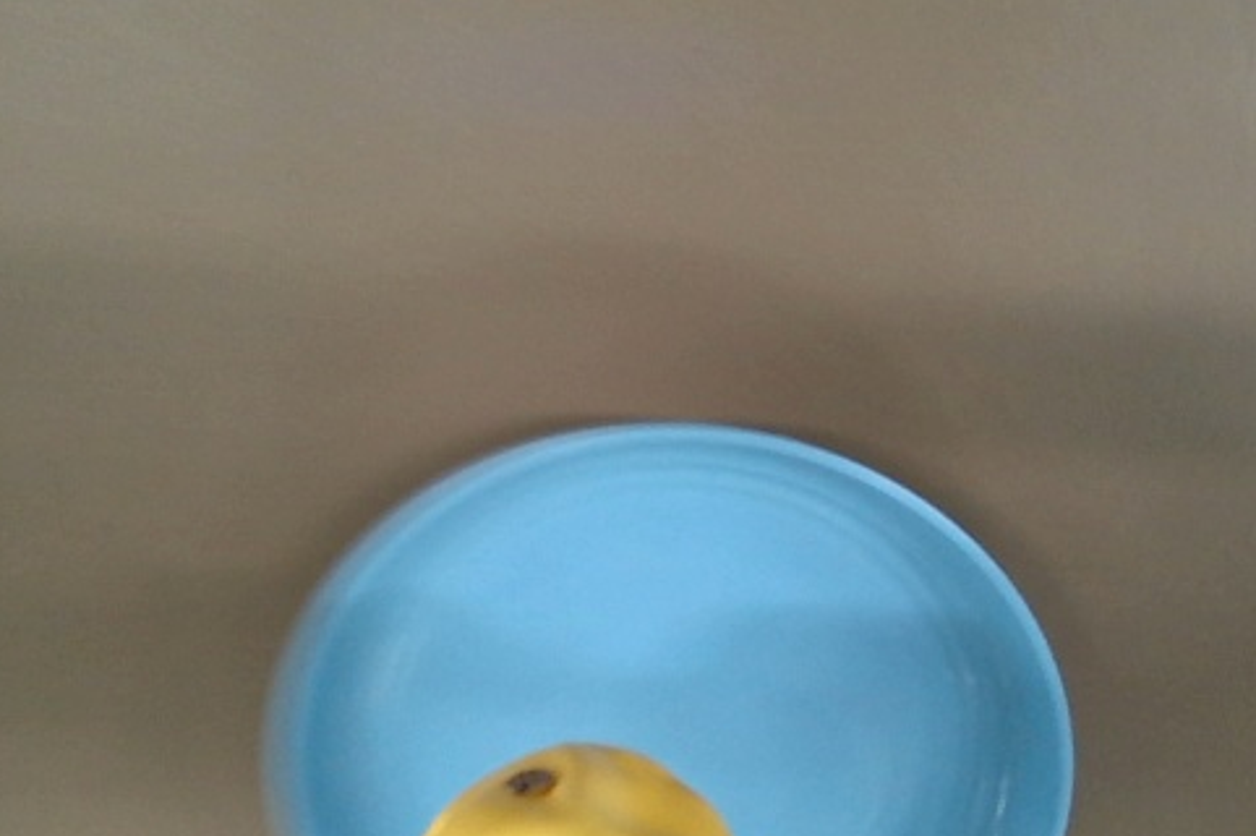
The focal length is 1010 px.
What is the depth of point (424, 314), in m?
0.23
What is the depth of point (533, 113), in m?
0.21
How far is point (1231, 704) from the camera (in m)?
0.26
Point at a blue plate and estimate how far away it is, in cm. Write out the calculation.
Location: (729, 602)
Edges: (288, 650), (1070, 757)
Apparent size = √((1070 - 288)² + (757 - 650)²) = 789 px
Physical size ≈ 19.2 cm
Depth = focal length × physical size / apparent size = 1010 × 19.2 / 789 = 24.6 cm
